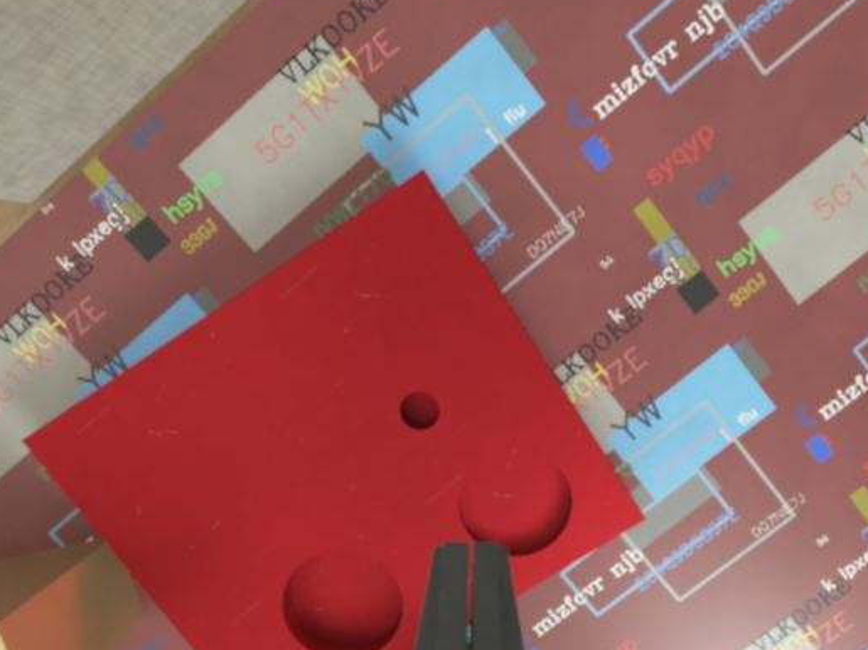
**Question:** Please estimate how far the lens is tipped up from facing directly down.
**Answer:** 7 deg

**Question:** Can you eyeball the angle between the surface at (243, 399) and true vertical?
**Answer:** 90 deg

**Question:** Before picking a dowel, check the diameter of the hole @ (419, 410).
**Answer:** 1.6 cm

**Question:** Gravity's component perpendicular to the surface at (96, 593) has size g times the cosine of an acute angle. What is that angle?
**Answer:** 90 deg

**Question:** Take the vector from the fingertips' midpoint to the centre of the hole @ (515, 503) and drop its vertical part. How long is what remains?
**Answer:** 3.8 cm

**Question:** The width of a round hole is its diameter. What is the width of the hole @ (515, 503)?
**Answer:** 4.8 cm

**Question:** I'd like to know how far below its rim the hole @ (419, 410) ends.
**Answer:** 1.4 cm

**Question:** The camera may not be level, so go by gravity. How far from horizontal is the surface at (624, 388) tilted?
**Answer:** 0 deg

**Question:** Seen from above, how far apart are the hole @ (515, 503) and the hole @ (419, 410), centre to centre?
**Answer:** 5.6 cm

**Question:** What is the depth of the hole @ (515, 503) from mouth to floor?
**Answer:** 0.6 cm

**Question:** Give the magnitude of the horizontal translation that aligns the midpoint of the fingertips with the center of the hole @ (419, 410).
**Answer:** 2.3 cm

